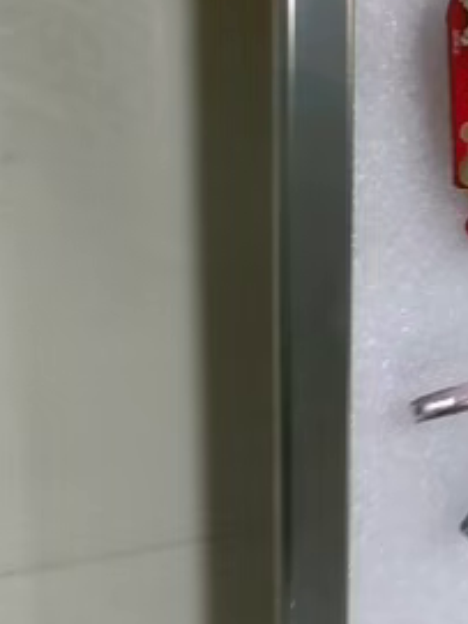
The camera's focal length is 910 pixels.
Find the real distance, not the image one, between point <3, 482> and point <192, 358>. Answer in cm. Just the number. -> 4.1
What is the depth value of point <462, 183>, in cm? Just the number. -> 18.1
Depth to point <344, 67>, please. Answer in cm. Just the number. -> 16.7
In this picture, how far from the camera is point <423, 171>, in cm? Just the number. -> 18.2
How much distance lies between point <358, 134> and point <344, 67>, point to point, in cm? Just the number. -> 1.5
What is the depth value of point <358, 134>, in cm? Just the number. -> 17.7
